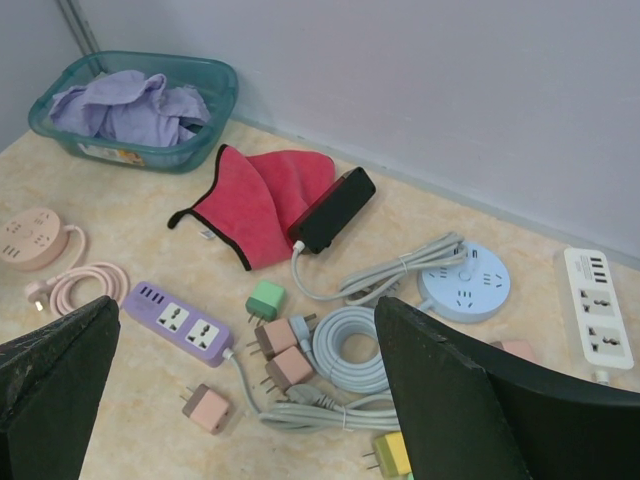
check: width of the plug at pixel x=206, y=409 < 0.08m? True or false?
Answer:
True
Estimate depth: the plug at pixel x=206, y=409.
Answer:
~0.506m
